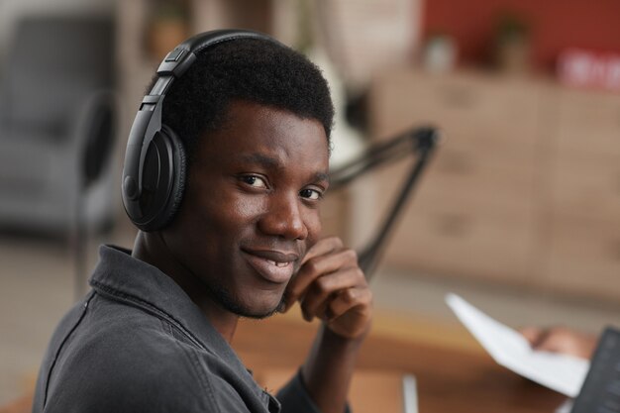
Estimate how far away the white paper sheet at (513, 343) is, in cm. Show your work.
Endpoints: (444, 301), (587, 372)
Physical span ≈ 18.7 cm
Apparent span = sqrt((587 - 444)^2 + (372 - 301)^2) = 160 px
Focal length ≈ 1920 px
Distance = focal length * physical span / apparent span = 1920 * 18.7 / 160 = 224.4 cm
